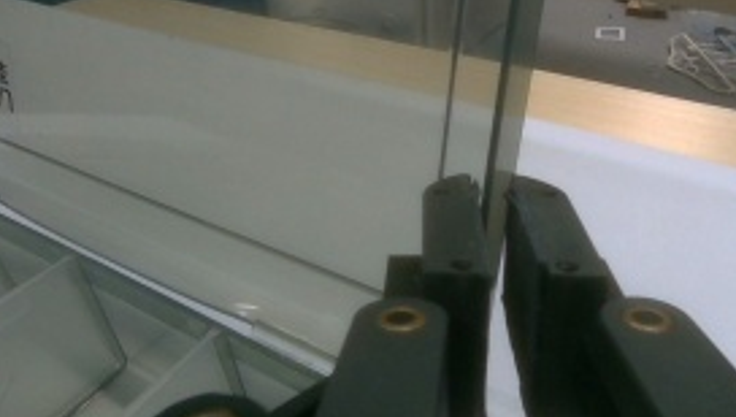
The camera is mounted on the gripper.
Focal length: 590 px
Operator: How much more distant than the spot at x=234, y=366 is the spot at x=639, y=182?
Robot: 0.111 meters
Operator: need distance the spot at x=466, y=350 to the spot at x=639, y=182
Robot: 0.172 meters
Operator: I want the one farther from the camera, the spot at x=642, y=361 or the spot at x=215, y=377.
Robot: the spot at x=215, y=377
